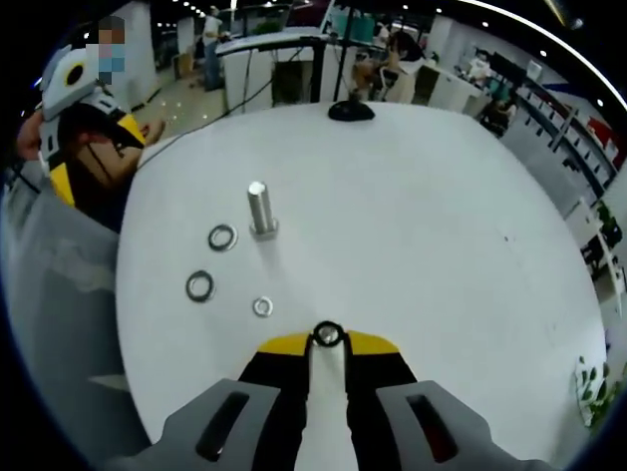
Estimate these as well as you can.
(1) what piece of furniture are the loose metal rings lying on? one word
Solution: Table
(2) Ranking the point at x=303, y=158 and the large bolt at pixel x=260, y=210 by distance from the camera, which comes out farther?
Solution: The point at x=303, y=158.
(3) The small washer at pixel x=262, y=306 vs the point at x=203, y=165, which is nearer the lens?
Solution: The small washer at pixel x=262, y=306.
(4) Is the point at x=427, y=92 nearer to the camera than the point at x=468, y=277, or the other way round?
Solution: The point at x=468, y=277.
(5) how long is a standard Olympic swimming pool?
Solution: 50 metres
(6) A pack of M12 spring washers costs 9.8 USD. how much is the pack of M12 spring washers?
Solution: The pack costs 9.8 USD.
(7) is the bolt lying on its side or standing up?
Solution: It's standing upright on its head.
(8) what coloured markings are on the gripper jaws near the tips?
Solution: There are yellow patches on the jaws near the tips.
